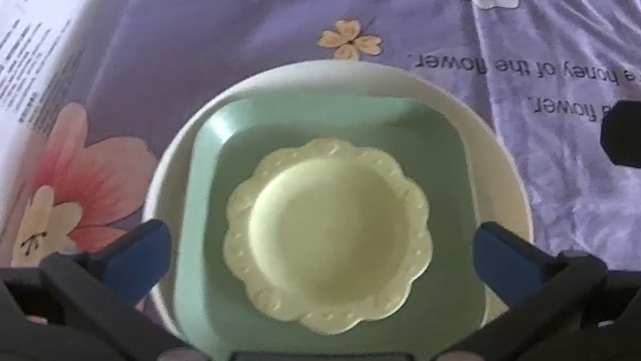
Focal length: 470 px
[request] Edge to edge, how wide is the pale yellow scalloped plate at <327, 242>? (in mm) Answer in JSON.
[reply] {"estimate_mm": 101}
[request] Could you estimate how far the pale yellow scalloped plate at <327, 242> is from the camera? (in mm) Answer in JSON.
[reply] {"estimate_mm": 222}
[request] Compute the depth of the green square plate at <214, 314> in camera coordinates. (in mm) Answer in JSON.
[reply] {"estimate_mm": 201}
